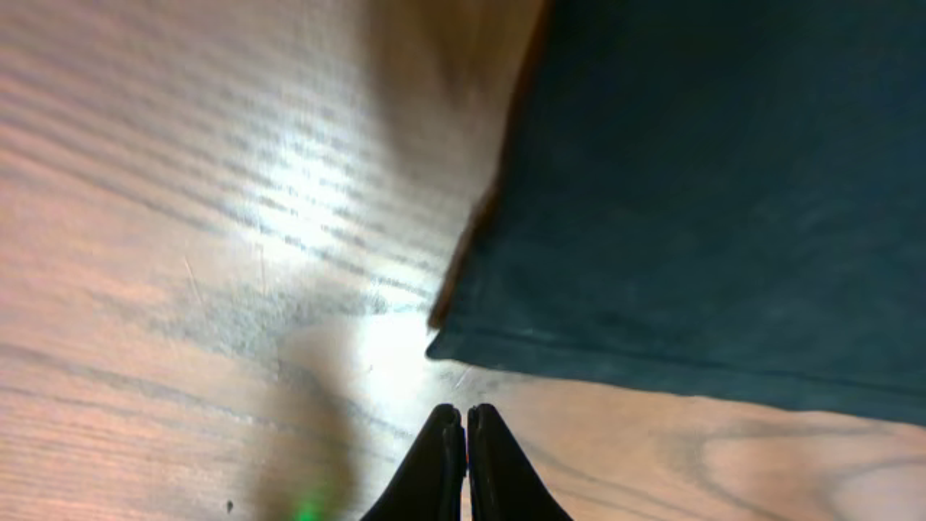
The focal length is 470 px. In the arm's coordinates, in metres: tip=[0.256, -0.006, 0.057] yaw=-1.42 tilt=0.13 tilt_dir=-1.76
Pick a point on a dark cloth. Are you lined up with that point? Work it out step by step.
Dark cloth: pixel (696, 262)
Going straight down, the gripper lands at: (439, 261)
Offset right in the picture ~ 0.092 m
Offset up in the picture ~ -0.005 m
Picture right, in the arm's axes = (cos(yaw), sin(yaw)) = (cos(-1.42), sin(-1.42)) = (0.150, -0.989)
Picture up, in the arm's axes = (-sin(yaw), cos(yaw)) = (0.989, 0.150)
Move = offset right * picture right + offset up * picture up = 0.092 * (0.150, -0.989) + (-0.005) * (0.989, 0.150) = (0.009, -0.092) m
New position = tip + move = (0.256, -0.006) + (0.009, -0.092) = (0.265, -0.098) m
Length of the move = sqrt(0.009**2 + (-0.092)**2) = 0.092 m
Lined up (within 0.02 m)? 0.092 >= 0.02, so no
